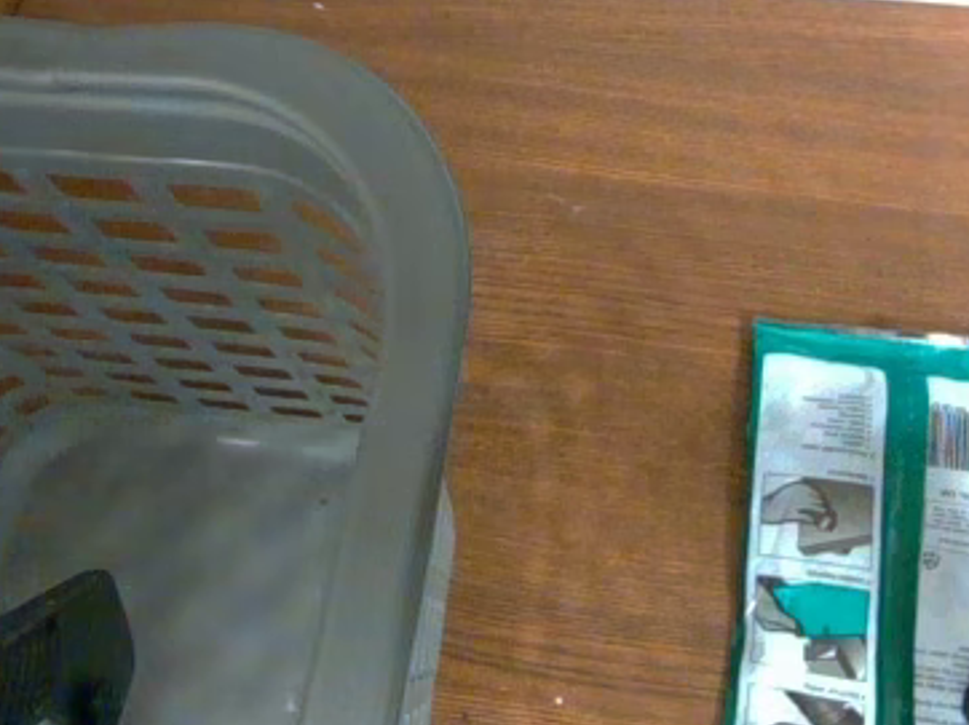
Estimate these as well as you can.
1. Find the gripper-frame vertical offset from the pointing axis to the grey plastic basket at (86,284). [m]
0.058 m down
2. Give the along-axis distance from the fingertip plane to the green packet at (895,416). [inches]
11.3 in
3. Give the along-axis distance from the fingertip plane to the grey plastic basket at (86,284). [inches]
8.5 in
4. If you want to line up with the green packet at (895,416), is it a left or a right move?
Right
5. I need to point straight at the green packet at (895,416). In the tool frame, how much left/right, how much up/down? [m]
0.163 m right, 0.161 m down
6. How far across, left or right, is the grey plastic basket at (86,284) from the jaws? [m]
0.173 m left
